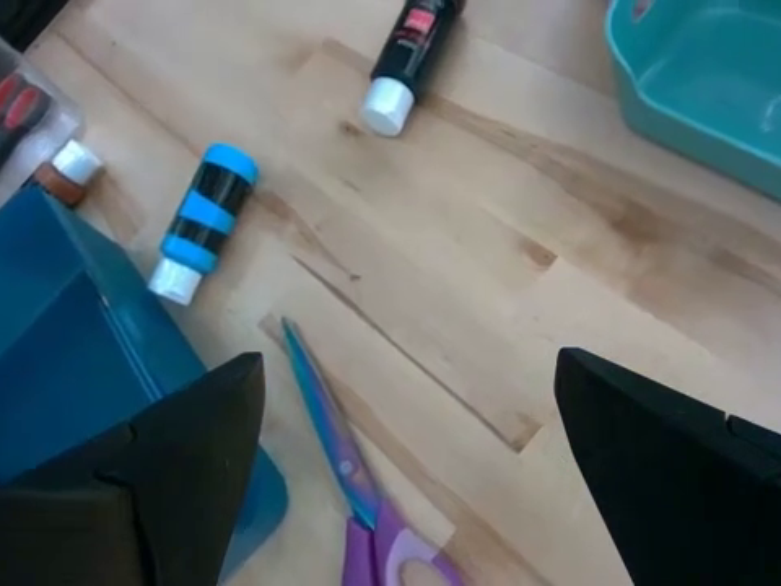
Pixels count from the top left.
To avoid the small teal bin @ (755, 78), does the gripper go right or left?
left
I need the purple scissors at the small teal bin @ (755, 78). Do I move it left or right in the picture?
right
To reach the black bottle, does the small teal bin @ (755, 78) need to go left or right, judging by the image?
left
